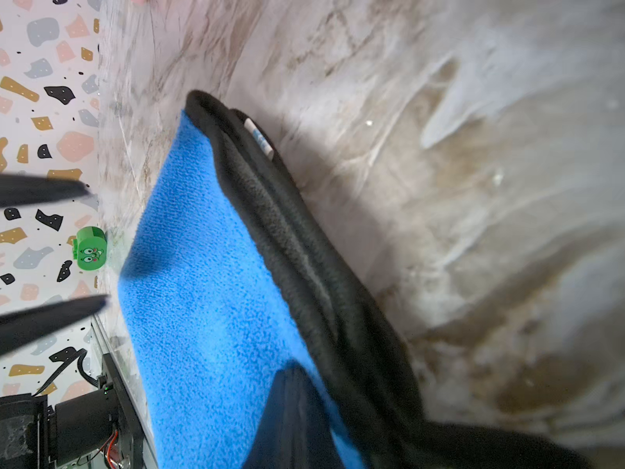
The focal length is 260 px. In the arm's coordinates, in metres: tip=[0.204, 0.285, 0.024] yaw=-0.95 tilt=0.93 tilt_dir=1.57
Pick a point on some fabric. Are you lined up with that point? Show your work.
Fabric: pixel (212, 328)
Going straight down, the gripper lands at: (318, 371)
Gap right in the picture: about -0.046 m
Gap up in the picture: about 0.010 m
Picture right, in the arm's axes = (cos(yaw), sin(yaw)) = (cos(-0.95), sin(-0.95)) = (0.582, -0.813)
Picture up, in the arm's axes = (-sin(yaw), cos(yaw)) = (0.813, 0.582)
Move = gap right * picture right + gap up * picture up = -0.046 * (0.582, -0.813) + 0.010 * (0.813, 0.582) = (-0.019, 0.043) m
Goal = tip + move = (0.204, 0.285) + (-0.019, 0.043) = (0.185, 0.328) m
Distance to move = sqrt((-0.019)^2 + 0.043^2) = 0.047 m
Lined up (within 0.02 m)? 0.047 >= 0.02, so no
